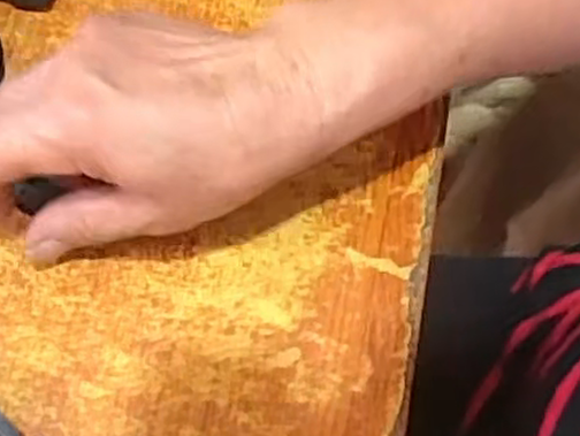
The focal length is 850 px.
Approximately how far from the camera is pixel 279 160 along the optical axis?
11.62 inches

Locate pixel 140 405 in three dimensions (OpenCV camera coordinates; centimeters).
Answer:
(-5.5, 7.0, 31.4)

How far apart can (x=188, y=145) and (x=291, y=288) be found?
3.34 inches

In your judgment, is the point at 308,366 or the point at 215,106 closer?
the point at 215,106

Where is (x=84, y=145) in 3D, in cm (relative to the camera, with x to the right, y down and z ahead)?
(-6.8, -2.4, 27.7)

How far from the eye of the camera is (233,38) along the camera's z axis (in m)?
0.299

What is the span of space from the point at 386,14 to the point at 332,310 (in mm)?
114

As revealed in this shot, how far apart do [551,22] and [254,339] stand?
159mm

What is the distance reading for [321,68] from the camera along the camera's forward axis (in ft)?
0.975

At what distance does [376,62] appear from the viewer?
0.298m

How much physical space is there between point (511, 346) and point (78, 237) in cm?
21.7

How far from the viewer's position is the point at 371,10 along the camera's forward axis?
1.003 ft

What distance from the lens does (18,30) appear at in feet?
1.276

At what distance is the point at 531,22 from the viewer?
30.8cm

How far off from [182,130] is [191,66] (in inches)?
0.97

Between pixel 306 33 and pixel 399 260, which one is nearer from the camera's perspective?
pixel 306 33

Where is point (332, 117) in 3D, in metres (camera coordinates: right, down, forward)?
(0.014, -0.035, 0.297)

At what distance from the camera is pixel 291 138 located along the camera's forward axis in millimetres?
294

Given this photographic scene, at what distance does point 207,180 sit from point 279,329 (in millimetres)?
74

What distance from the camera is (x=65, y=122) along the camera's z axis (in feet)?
0.907
